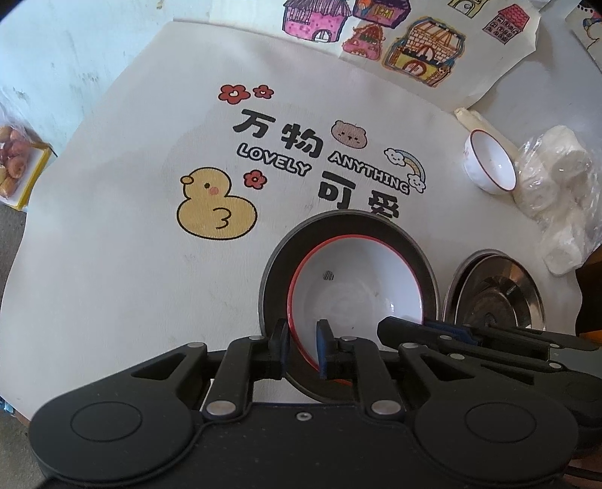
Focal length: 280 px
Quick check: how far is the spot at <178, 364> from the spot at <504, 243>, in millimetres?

369

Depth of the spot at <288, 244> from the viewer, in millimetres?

162

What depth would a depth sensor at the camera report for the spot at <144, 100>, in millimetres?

220

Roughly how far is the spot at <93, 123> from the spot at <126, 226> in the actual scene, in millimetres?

134

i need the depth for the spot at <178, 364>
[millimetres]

83

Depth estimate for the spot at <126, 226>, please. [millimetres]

192

